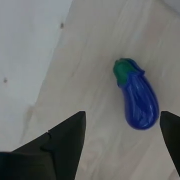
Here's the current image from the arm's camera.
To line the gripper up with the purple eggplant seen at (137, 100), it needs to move 17 millimetres to the right.
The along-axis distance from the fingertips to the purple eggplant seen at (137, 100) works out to 50 millimetres.
